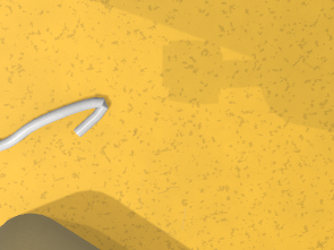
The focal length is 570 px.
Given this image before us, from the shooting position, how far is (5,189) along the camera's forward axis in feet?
1.213

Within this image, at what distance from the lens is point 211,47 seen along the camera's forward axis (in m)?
0.362

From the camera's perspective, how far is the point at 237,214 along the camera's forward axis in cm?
40.9

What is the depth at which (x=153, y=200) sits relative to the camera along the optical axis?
1.290 ft
